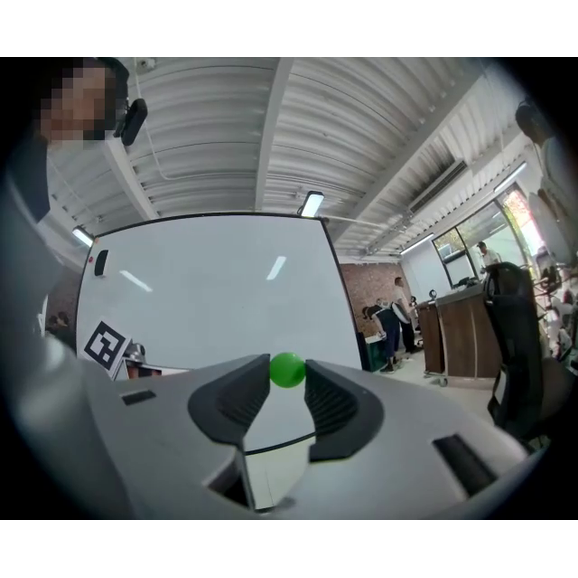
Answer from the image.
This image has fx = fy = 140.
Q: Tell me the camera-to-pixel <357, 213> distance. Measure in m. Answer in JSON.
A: {"answer_m": 2.15}
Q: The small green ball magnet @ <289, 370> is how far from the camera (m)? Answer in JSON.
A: {"answer_m": 0.10}
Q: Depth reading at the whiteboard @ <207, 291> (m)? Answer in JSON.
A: {"answer_m": 0.40}
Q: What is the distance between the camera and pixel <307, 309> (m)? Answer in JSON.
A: {"answer_m": 0.48}
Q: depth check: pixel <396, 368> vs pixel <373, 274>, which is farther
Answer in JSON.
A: {"answer": "pixel <373, 274>"}
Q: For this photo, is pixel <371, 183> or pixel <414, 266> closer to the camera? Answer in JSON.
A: {"answer": "pixel <371, 183>"}
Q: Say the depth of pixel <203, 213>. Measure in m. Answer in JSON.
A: {"answer_m": 0.49}
